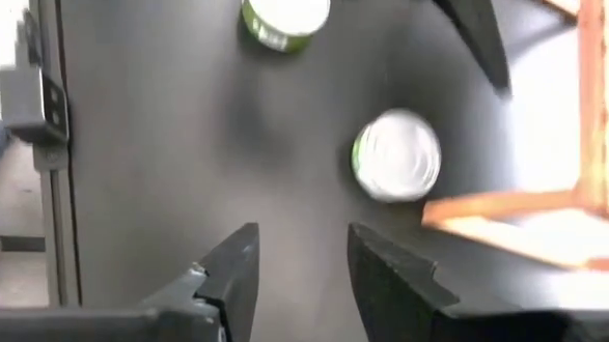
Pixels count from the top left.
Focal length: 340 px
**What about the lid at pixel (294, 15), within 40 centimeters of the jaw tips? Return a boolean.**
true

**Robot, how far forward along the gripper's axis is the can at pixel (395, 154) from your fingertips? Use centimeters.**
roughly 22 centimeters

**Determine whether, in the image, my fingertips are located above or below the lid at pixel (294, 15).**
below

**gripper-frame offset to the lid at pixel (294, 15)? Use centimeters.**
right: 1 centimeter, then up: 9 centimeters, then forward: 26 centimeters

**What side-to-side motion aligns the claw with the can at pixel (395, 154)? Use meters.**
right: 0.11 meters

